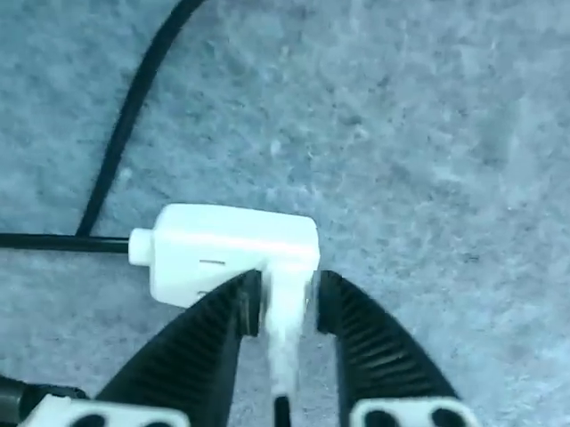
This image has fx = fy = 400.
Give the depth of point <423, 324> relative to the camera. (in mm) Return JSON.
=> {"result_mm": 145}
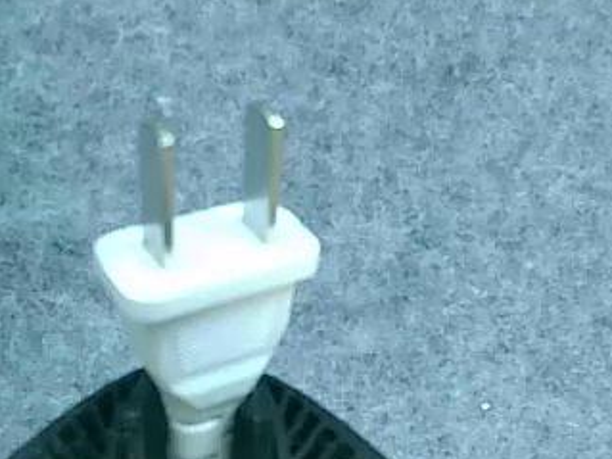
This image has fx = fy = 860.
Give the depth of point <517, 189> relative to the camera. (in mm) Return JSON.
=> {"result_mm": 206}
